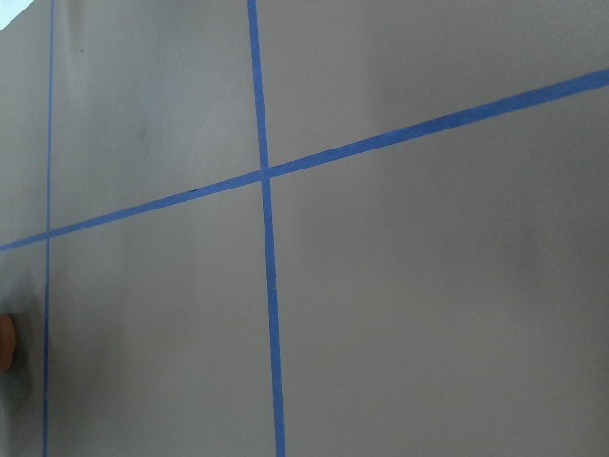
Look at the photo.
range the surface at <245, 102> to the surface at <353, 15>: 12.7 cm
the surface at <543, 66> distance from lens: 27.7 cm
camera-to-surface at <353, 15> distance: 36.1 cm
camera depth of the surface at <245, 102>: 42.3 cm
